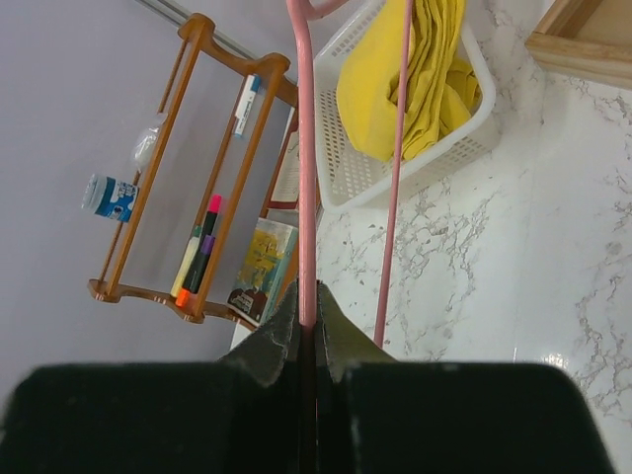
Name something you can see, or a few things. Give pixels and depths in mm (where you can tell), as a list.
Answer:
- yellow trousers (444,69): 441 mm
- white basket (341,158): 624 mm
- marble table (592,247): 381 mm
- pink hanger (305,148)

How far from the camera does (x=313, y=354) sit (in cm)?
9.2

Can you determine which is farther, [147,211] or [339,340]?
[147,211]

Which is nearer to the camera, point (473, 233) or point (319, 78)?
point (473, 233)

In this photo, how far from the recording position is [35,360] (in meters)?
0.67

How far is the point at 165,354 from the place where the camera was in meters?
0.81

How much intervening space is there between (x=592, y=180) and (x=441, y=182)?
184 millimetres

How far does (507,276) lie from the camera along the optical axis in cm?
43.7

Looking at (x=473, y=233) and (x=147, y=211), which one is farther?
(x=147, y=211)

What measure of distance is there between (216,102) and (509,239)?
0.69 m

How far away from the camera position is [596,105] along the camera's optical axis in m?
0.42

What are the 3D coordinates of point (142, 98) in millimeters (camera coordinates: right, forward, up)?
(-347, 776, 282)

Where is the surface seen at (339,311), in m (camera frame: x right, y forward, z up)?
(0.007, 0.111, -0.021)

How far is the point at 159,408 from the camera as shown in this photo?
0.03 metres

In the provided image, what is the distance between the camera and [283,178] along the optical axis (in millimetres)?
802

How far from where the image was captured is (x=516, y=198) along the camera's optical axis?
1.490 feet

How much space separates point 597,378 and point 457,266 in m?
0.18

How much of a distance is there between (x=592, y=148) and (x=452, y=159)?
0.14 metres
